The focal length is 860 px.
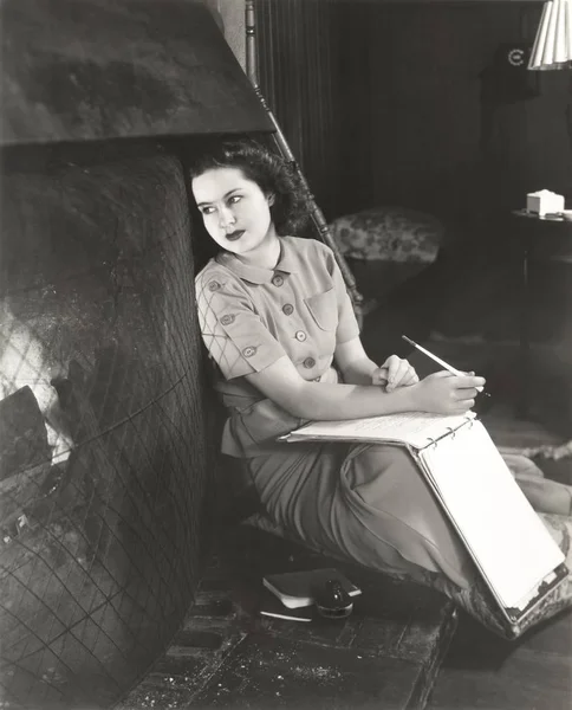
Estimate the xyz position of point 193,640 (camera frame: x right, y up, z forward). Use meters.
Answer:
(-0.18, -0.56, 1.70)

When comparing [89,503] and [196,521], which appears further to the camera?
[196,521]

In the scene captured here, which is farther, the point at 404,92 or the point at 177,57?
the point at 404,92

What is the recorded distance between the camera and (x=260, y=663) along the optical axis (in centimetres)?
162

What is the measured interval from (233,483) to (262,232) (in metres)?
0.62

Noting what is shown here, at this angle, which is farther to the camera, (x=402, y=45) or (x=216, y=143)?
(x=402, y=45)

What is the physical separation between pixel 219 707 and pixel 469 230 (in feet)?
9.22

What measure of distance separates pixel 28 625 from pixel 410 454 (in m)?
0.75

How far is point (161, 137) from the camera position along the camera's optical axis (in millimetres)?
1606

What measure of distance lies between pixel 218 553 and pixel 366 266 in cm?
152

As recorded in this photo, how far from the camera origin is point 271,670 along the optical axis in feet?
5.26

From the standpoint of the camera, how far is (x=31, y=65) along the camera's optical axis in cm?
125

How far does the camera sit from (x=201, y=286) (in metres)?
1.82

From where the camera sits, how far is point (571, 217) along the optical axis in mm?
3260

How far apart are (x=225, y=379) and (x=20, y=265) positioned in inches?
27.9

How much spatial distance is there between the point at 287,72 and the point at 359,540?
1.58m

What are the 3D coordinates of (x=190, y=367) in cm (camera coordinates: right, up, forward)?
(-19, -3, 177)

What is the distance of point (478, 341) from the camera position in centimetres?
335

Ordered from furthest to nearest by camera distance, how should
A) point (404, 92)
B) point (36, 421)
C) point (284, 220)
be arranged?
1. point (404, 92)
2. point (284, 220)
3. point (36, 421)

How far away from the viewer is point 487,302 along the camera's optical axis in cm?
380

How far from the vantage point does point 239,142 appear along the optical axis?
174cm

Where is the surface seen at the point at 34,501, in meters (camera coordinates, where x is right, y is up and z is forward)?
(-0.39, -0.22, 1.33)

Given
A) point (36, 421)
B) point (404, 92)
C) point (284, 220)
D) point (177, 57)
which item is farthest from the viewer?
point (404, 92)
